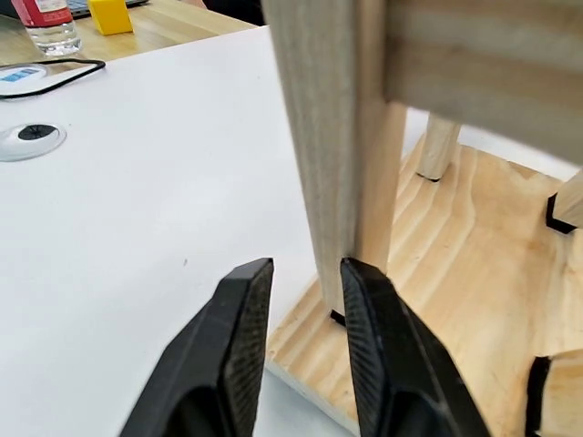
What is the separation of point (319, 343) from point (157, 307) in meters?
0.093

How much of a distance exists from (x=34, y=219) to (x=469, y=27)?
0.256 meters

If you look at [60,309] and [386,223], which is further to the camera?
[60,309]

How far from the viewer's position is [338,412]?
0.121 metres

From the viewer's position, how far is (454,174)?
0.767ft

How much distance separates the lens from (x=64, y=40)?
1.292 ft

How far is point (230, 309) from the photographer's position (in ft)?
0.215

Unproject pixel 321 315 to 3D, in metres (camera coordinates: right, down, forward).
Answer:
(0.010, 0.037, 0.138)

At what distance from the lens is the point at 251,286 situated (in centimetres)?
7.3

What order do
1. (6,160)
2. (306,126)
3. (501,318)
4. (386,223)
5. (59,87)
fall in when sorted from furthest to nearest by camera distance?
(59,87) > (6,160) > (501,318) > (386,223) > (306,126)

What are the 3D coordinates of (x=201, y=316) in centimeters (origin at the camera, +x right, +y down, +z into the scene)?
(-2.3, 1.8, 6.5)

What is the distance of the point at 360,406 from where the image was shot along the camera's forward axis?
6.9cm

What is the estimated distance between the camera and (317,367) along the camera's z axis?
0.128 m

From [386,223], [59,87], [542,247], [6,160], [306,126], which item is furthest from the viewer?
[59,87]

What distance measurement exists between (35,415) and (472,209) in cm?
27.7

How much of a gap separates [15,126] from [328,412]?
363 mm

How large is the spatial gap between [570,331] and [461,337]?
65 mm

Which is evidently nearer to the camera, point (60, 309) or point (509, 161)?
point (60, 309)

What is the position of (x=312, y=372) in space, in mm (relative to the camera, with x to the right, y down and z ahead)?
(5, 61, 128)

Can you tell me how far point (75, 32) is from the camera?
402mm

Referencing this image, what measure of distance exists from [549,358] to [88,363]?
0.219 meters

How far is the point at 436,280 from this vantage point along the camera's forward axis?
0.159m

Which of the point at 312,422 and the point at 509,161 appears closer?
the point at 312,422
